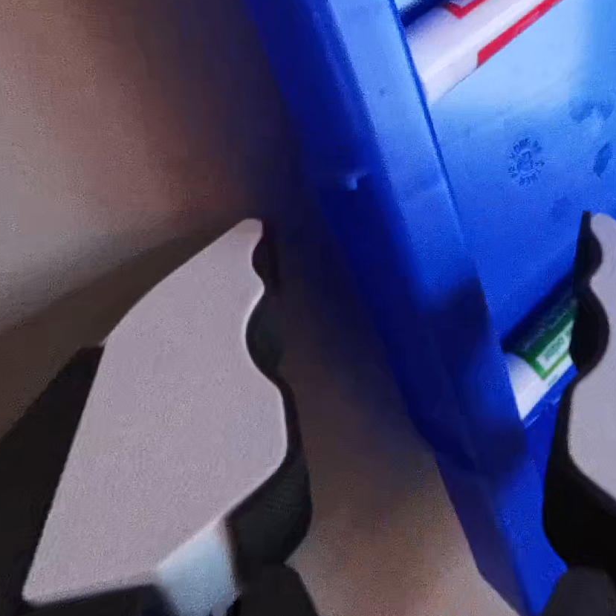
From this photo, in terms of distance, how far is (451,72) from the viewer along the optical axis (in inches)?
5.24

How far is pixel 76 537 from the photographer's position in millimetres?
73

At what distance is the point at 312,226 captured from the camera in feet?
0.504

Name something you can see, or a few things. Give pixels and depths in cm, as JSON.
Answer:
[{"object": "bin", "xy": [333, 8], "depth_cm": 8.9}]

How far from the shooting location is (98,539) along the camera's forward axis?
0.237ft

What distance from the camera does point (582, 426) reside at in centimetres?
7.2

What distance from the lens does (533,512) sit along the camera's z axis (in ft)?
0.482

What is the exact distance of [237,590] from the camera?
75 millimetres
